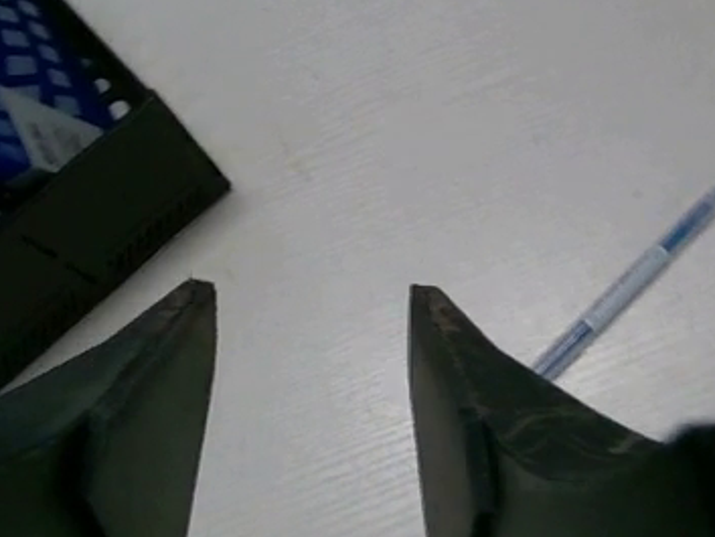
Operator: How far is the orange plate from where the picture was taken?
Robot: There isn't an orange plate in this view.
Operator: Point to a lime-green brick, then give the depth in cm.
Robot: I can't find the lime-green brick in this picture.
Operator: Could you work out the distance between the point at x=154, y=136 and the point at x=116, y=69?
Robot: 12.8 cm
